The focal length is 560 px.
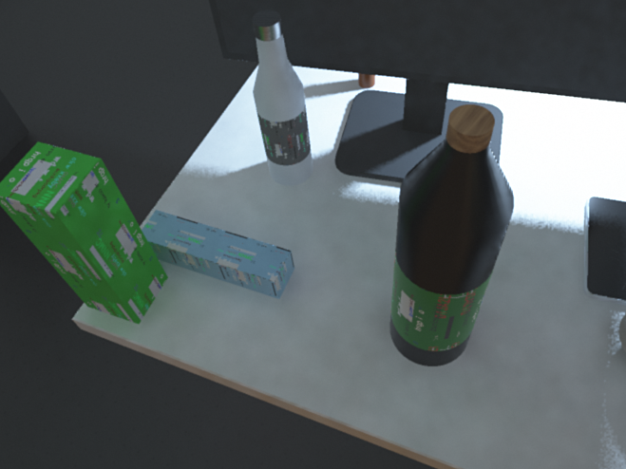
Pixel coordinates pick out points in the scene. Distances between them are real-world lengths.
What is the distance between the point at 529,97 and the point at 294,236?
419mm

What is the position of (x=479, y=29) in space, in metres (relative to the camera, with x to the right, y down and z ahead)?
(0.187, -0.230, 0.624)

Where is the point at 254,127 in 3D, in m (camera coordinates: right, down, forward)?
(-0.086, -0.157, 0.828)

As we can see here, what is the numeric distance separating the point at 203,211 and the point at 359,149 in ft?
0.75

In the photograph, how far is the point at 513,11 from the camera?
1.957 feet

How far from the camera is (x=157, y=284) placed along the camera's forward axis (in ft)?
2.18

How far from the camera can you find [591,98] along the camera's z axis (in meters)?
0.66

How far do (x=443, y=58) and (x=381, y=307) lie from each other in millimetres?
305

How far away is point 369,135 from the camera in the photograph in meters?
0.79

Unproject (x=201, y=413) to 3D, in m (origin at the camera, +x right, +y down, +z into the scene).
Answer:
(-0.290, 0.468, 1.466)

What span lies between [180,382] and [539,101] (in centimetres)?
115.6

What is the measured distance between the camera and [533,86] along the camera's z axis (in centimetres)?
66.5

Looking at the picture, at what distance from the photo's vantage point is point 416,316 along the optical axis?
1.688 ft

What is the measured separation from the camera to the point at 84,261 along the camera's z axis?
0.55 metres

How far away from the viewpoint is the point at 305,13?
0.67m

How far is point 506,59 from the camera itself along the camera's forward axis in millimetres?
644

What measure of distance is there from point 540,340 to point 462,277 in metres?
0.22
